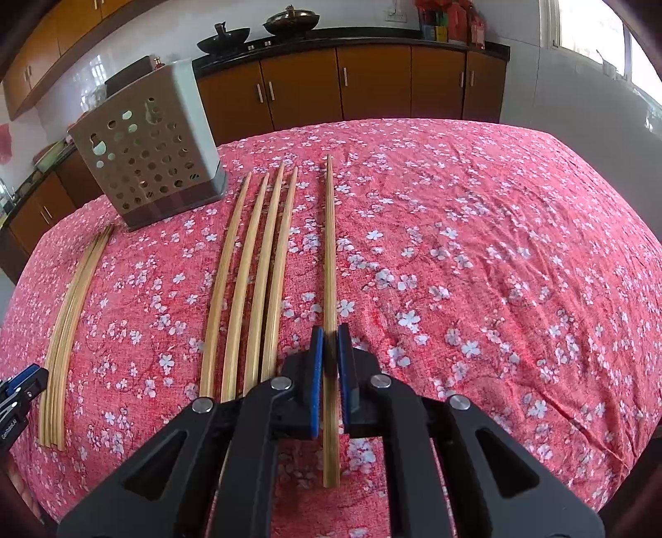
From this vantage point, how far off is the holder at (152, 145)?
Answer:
around 162 millimetres
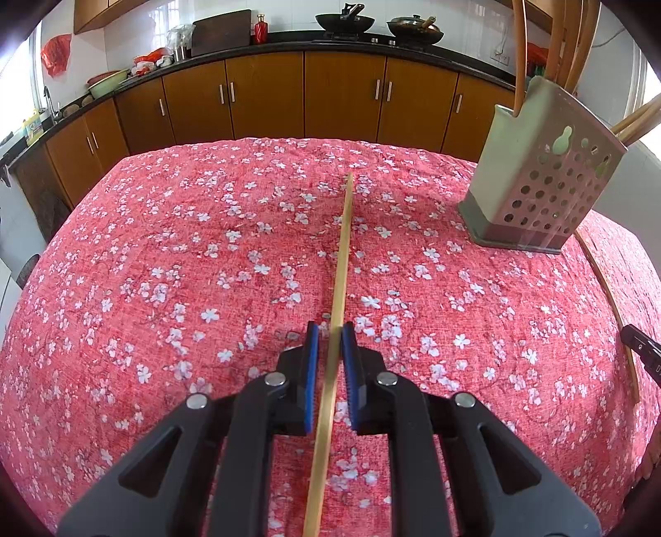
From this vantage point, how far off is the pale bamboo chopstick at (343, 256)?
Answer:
around 157 millimetres
